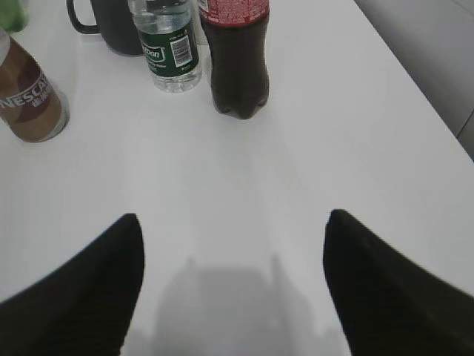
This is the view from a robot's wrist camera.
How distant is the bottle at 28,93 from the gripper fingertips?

~284mm

